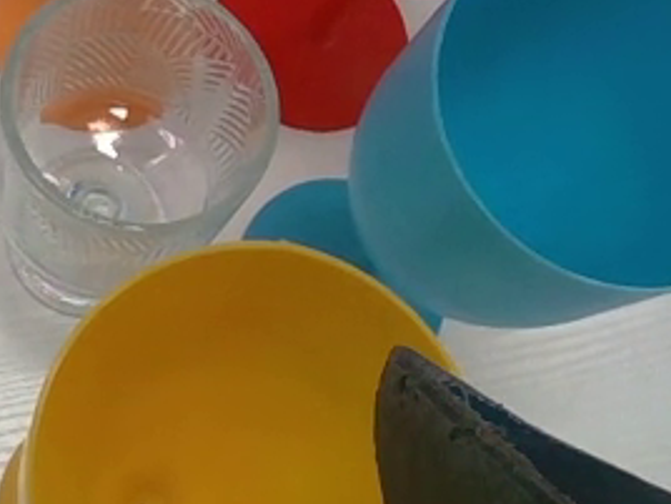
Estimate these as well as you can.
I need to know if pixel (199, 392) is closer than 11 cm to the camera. No
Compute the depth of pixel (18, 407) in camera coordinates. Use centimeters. 33.7 cm
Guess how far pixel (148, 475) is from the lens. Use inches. 10.6 in
